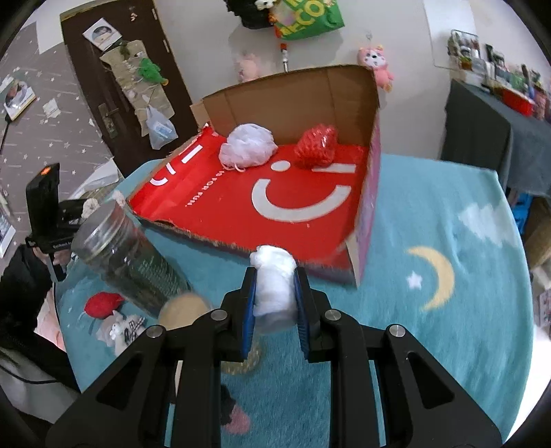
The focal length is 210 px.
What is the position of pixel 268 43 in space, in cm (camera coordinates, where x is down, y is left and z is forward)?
(-104.0, 3.3, 93.5)

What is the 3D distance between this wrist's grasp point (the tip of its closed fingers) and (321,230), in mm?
107

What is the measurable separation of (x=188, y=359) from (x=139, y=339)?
0.023m

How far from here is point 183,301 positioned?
111 millimetres

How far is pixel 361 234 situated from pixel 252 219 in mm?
152

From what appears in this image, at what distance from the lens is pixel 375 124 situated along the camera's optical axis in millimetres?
203

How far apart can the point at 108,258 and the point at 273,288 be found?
0.121 metres

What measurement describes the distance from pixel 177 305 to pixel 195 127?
1.821 metres

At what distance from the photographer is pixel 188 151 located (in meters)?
0.399

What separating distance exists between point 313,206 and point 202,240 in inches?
5.22

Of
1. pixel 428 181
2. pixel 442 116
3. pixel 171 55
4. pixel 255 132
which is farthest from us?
pixel 171 55

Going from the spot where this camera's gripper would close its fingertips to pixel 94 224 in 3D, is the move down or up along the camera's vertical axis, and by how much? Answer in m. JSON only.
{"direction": "up", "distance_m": 0.033}

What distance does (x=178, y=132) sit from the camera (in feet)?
4.828

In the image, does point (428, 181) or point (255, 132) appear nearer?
point (428, 181)

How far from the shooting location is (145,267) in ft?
0.477

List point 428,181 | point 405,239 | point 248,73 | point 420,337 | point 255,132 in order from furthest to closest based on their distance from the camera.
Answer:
point 248,73 → point 255,132 → point 428,181 → point 405,239 → point 420,337

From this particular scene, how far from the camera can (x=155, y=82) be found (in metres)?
1.120

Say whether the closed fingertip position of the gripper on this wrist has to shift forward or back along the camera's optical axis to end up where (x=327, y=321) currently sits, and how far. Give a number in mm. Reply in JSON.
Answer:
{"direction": "back", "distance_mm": 56}

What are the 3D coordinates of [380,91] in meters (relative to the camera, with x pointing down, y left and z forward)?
(-0.689, -0.568, 0.879)

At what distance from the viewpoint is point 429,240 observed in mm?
172

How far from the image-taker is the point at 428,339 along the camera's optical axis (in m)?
0.111

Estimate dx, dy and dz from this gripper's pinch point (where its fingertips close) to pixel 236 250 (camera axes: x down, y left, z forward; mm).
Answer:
(-8, 37, 68)

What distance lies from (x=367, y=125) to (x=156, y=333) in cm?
35.6

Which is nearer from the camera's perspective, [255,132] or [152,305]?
[152,305]

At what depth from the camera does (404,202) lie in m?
0.218

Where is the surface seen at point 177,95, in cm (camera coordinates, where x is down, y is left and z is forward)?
(-100.0, 77.0, 136.5)

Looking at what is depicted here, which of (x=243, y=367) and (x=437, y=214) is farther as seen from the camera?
(x=437, y=214)
